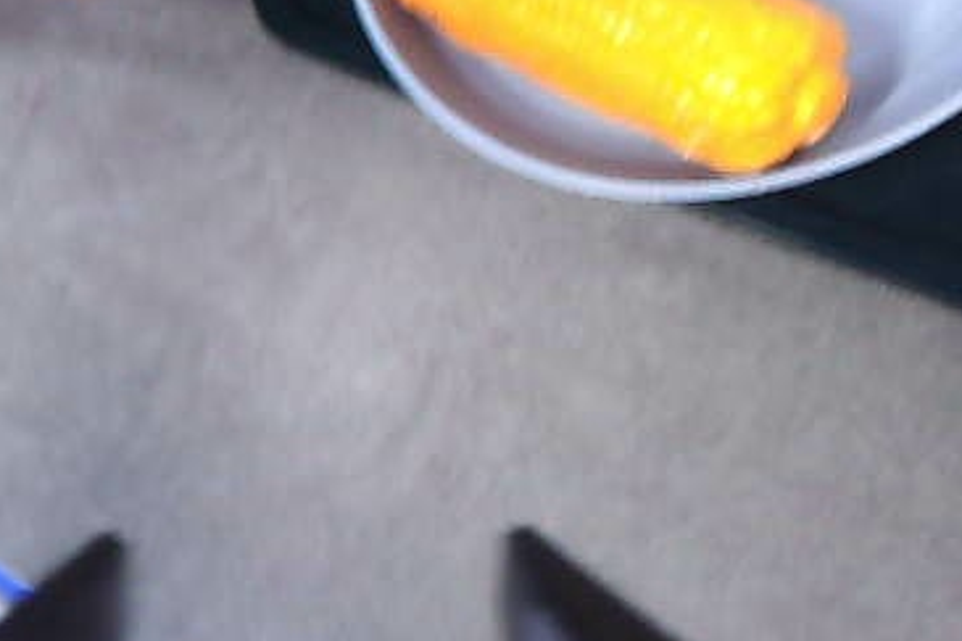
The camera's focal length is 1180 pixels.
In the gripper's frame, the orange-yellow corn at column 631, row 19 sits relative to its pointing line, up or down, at 2.8 centimeters up.
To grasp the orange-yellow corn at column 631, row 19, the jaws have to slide right.
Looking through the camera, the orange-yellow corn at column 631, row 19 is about 28.2 centimeters away.
